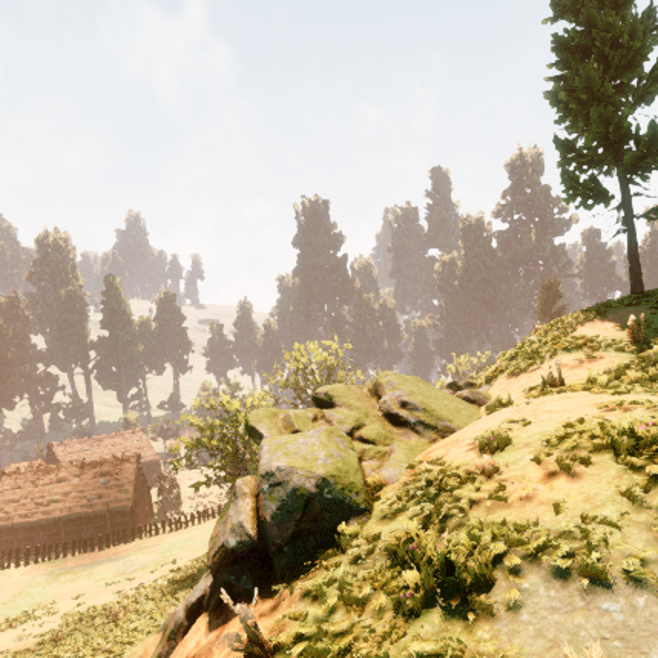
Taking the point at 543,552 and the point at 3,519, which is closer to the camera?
the point at 543,552

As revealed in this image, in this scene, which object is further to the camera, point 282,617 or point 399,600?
point 282,617

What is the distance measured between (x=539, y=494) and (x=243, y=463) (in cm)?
2762

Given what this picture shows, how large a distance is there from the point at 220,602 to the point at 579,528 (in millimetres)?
5647

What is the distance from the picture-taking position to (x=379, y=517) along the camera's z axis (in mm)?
6407

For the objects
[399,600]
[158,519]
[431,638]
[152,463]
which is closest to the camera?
[431,638]

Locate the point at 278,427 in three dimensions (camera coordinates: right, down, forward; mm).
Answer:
(-885, 1869, 9097)

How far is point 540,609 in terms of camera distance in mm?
3744

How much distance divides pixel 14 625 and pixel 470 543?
34.2 metres

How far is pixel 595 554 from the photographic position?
12.9ft

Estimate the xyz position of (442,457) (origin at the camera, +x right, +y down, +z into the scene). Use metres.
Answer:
(1.80, 2.05, 7.34)

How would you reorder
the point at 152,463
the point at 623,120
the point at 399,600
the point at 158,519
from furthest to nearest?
the point at 152,463, the point at 158,519, the point at 623,120, the point at 399,600

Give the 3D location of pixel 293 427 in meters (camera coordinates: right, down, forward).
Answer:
(-0.60, 1.85, 8.98)

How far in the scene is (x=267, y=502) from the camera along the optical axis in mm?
6715

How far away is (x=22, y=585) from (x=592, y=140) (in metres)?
42.5

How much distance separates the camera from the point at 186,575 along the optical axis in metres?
29.6

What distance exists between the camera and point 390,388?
36.1 ft

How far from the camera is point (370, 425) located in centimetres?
981

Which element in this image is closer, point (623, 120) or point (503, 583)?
point (503, 583)

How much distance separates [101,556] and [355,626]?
136 feet

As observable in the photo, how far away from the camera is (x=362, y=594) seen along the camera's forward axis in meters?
4.93

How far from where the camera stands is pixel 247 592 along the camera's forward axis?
21.5ft

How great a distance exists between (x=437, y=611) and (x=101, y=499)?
53343 mm
